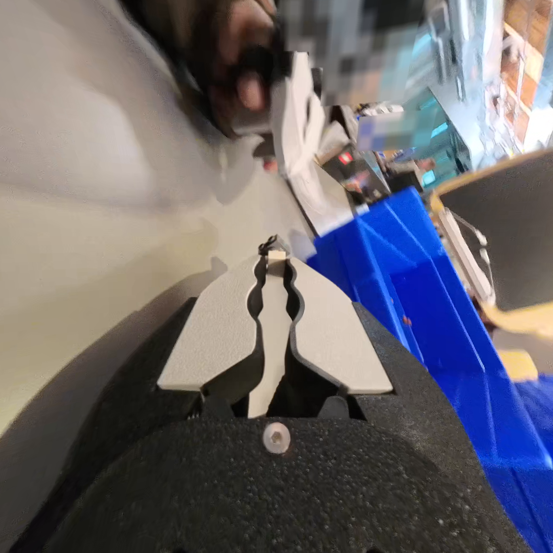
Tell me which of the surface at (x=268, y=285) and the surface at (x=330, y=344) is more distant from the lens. the surface at (x=268, y=285)
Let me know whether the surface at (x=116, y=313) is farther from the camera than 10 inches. no
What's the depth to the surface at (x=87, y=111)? ~5.5 inches
